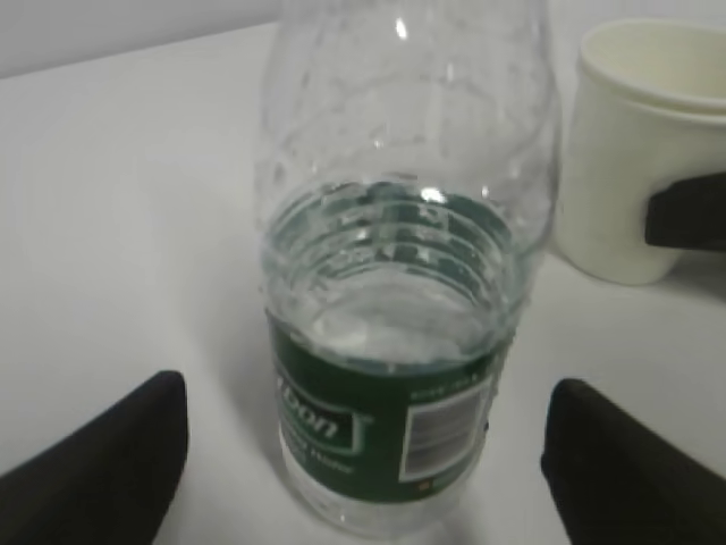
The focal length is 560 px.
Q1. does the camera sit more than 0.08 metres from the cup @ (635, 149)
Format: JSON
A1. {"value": true}

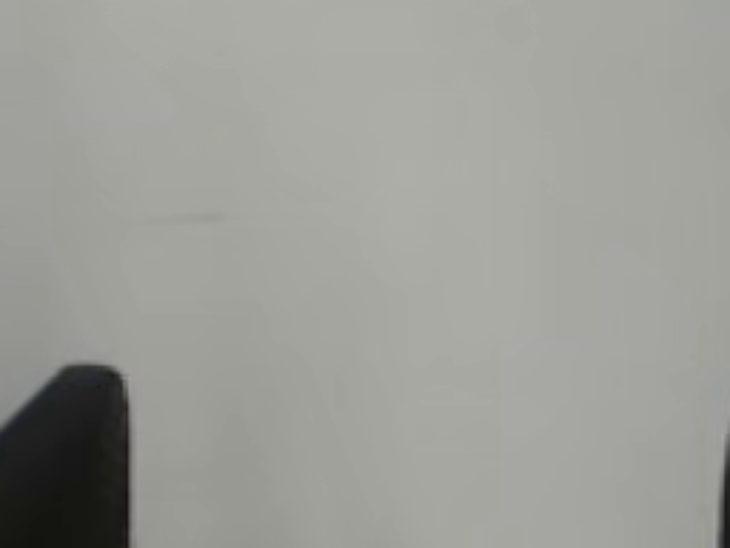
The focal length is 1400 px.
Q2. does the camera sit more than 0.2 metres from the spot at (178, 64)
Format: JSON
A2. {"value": true}

